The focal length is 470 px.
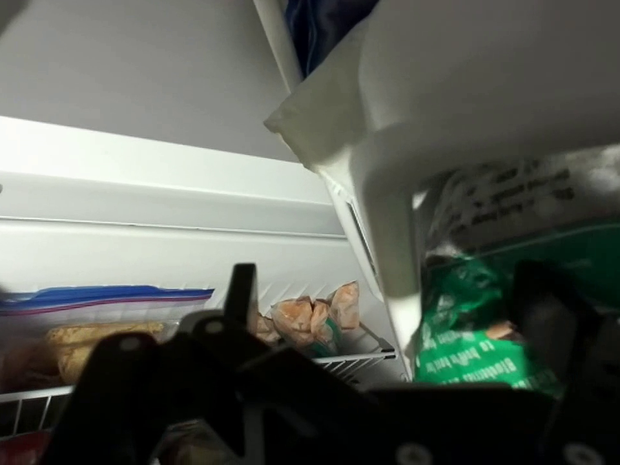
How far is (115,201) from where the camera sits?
51.6 centimetres

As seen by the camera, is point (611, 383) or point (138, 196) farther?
point (138, 196)

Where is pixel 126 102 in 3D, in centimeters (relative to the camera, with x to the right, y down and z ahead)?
(-19.6, -13.9, 50.2)

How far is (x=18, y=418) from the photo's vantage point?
0.555m

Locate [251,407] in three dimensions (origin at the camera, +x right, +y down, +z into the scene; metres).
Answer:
(-0.012, 0.035, 0.094)

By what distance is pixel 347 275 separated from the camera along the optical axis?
742mm

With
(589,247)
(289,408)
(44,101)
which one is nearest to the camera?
(289,408)

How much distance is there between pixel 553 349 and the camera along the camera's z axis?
0.137 metres

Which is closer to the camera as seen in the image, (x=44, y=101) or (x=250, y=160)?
(x=44, y=101)

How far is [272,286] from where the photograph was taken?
0.696 metres

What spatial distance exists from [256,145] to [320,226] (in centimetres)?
15.3

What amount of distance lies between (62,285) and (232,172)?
0.763ft

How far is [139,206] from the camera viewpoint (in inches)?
20.80

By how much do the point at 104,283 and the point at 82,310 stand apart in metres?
0.052

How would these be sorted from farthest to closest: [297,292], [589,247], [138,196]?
1. [297,292]
2. [138,196]
3. [589,247]

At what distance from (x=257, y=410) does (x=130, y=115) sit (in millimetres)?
464

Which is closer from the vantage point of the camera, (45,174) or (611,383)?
(611,383)

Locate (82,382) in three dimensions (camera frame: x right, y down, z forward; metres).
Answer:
(-0.045, 0.030, 0.094)

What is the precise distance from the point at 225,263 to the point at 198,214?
80 mm

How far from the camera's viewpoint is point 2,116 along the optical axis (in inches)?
16.22

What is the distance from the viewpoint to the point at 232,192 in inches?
23.40

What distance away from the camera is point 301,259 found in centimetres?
65.8
